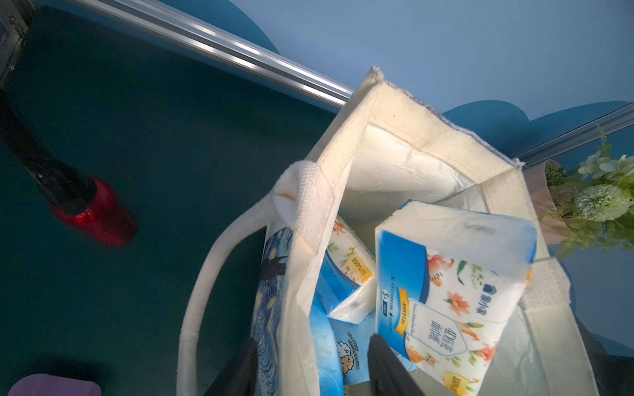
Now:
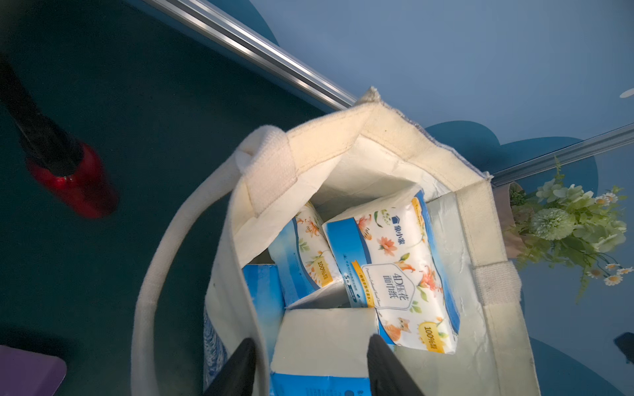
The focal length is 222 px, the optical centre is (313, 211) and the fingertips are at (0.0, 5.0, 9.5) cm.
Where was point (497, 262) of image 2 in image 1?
[536, 260]
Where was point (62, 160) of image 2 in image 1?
[74, 200]
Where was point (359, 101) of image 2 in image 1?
[363, 86]
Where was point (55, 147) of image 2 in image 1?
[66, 188]
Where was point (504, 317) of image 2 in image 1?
[551, 322]
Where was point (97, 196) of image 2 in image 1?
[116, 225]
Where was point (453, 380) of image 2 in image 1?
[495, 391]
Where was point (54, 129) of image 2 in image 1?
[63, 171]
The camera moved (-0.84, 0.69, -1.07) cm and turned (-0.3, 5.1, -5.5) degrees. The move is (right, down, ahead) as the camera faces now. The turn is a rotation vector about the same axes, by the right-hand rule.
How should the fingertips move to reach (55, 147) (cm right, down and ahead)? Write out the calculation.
Match in image 1: (66, 188)
Lens distortion: small
With the camera's turn undone = (66, 188) rotated by (0.3, -5.1, 5.5) degrees = (21, 157)
Shift in x = 21 - 55 = -34 px
Pixels from centre = 21 - 313 = -292 px
Depth = (focal length * move right - pixels from centre * move ahead) / shift = (222 * (-0.84) - (-292) * (-1.07)) / (-34) = (-186.48 - 312.44) / (-34) = -498.92 / (-34) = 14.7 cm
Right of the camera ~ -17.1 cm
Down from the camera ~ -4.0 cm
Offset = (right, down, depth) - fingertips = (-17.1, -4.0, 14.7) - (0.0, 5.0, 9.5) = (-17.1, -9.0, 5.2) cm
Is that point where the fingertips would close? no
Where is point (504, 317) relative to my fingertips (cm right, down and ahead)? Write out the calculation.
Match in image 1: (551, 322)
Lens distortion: small, but non-square pixels can throw off triangulation
Depth ~ 21.7 cm
Right of the camera ~ 18.8 cm
Down from the camera ~ 9.7 cm
Offset = (right, down, depth) - fingertips = (18.8, 9.7, 21.7) - (0.0, 5.0, 9.5) = (18.8, 4.7, 12.2) cm
Is that point where the fingertips would close? no
